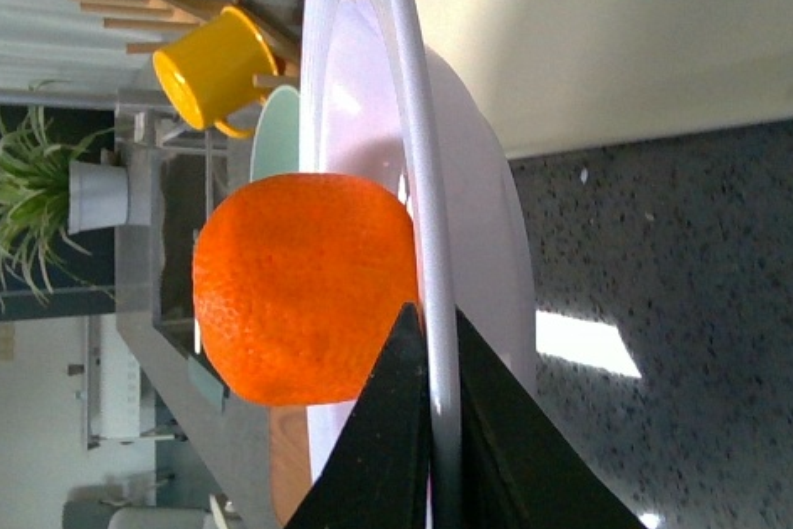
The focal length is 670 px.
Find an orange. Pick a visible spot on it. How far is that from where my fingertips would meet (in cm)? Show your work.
Where the fingertips would meet: at (410, 323), depth ≈ 10.0 cm
Orange: at (306, 256), depth ≈ 15.6 cm
Ahead = object depth - fingertip depth = 15.6 - 10.0 = 5.6 cm
Right of the fingertips ≈ -2.0 cm
Down from the fingertips ≈ -0.3 cm
Straight-line distance = sqrt(ahead^2 + right^2 + down^2) = sqrt(5.6^2 + (-2.0)^2 + (-0.3)^2) = 6.0 cm
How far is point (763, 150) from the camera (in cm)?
19.1
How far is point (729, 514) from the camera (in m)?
0.201
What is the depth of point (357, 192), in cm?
17.1
